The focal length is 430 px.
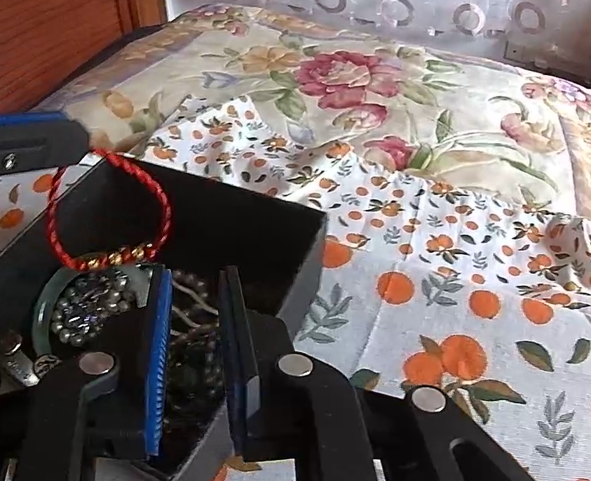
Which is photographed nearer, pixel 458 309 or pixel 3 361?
pixel 3 361

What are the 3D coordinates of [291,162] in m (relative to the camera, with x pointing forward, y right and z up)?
(0.720, -0.005, 0.130)

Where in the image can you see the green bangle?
(50,298)

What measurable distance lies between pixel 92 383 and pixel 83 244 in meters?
0.163

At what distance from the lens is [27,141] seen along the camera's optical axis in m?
0.123

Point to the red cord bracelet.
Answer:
(113,212)

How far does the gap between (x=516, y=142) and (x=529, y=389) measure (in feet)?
2.495

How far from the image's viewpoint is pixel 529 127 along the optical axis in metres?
0.851

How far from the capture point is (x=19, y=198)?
0.892 feet

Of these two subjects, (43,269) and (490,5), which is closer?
(43,269)

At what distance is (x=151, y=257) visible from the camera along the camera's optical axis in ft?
0.677

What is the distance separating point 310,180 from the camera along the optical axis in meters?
0.682

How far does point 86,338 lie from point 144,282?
45mm

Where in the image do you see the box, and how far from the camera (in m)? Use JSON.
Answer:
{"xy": [254, 233], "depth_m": 0.204}

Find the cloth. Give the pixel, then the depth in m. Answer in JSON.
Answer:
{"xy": [512, 366], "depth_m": 0.196}

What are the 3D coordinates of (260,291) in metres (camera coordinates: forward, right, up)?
(0.214, -0.017, -0.025)

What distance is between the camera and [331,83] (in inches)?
37.90

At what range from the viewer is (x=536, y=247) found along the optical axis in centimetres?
59.6

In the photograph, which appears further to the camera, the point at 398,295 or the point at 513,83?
the point at 513,83

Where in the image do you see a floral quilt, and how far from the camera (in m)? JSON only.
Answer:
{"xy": [337, 79], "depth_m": 0.980}

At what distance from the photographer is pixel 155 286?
4.17 inches

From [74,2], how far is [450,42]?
5.137ft
